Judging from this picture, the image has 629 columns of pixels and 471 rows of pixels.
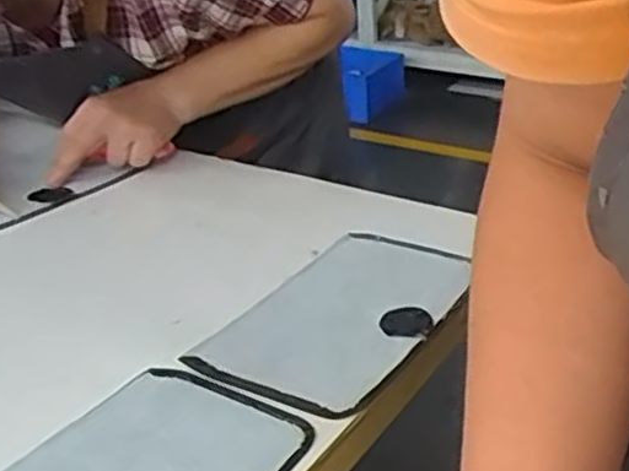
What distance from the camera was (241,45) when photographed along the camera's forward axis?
34.14 inches

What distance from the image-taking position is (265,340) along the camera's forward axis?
1.931ft

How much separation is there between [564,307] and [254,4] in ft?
2.028

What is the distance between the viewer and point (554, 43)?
21.4 cm

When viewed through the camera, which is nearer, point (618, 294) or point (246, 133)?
point (618, 294)

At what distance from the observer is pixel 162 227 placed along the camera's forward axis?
0.759m

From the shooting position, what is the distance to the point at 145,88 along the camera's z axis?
86.3cm

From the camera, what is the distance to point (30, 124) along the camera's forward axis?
0.996 m

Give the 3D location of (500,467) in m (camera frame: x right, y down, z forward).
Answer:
(0.062, 0.078, 0.262)

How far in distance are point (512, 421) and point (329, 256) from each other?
418 mm

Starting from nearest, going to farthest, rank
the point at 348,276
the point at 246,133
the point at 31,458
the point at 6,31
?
1. the point at 31,458
2. the point at 348,276
3. the point at 6,31
4. the point at 246,133

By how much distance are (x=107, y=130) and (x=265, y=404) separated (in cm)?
42.0

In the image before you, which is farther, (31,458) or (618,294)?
(31,458)

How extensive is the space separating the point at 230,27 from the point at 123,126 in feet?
0.468

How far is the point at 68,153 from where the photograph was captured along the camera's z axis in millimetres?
833

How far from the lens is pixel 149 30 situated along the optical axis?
2.642 feet

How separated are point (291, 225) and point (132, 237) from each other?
0.138m

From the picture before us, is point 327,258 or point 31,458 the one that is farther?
point 327,258

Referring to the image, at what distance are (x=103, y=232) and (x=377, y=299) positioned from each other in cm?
27.1

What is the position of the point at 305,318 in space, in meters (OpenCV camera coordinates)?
(-0.005, 0.062, 0.610)

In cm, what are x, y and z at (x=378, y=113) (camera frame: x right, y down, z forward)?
(23.8, -43.4, 292.1)

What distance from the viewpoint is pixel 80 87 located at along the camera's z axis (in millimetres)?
849

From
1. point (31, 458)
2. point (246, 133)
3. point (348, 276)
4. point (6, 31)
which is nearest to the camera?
point (31, 458)
